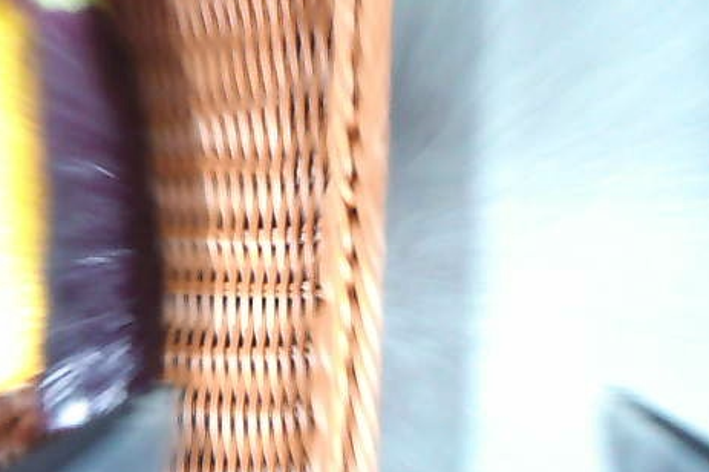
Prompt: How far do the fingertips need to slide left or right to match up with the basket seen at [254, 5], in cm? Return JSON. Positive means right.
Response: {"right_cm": -4.9}

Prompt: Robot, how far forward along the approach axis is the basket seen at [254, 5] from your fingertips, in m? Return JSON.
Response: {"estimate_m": 0.136}

